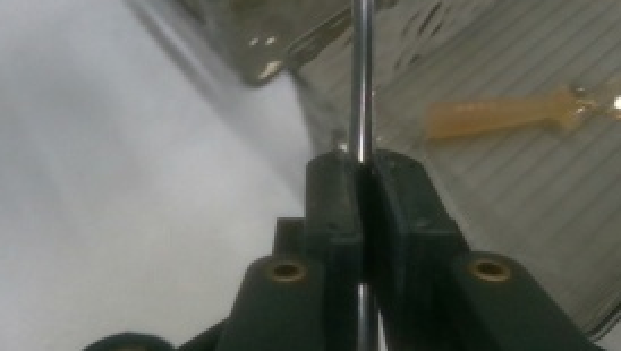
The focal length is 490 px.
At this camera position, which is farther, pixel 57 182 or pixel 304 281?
pixel 57 182

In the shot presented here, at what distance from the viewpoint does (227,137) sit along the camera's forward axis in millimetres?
285

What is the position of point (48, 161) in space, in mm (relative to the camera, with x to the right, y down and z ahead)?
(-156, -8, 295)

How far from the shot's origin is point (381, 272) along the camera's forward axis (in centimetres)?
8.2

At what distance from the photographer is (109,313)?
24.9cm

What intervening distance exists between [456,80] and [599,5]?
0.333 feet

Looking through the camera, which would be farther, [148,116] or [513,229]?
[148,116]

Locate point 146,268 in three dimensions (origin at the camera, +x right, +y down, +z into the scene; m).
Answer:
(-0.085, 0.048, 0.256)

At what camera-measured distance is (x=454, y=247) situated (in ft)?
0.24

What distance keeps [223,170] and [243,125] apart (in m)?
0.03

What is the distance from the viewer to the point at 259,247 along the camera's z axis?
9.93 inches

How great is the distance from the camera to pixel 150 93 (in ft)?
1.01

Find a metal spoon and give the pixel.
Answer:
[359, 55]

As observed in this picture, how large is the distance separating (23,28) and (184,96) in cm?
14.7

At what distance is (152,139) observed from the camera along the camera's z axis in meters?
0.29

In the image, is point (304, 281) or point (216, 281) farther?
point (216, 281)

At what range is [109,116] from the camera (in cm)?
30.4

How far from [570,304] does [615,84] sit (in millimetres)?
126

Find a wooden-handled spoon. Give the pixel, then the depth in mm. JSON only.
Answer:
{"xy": [563, 109], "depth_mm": 253}
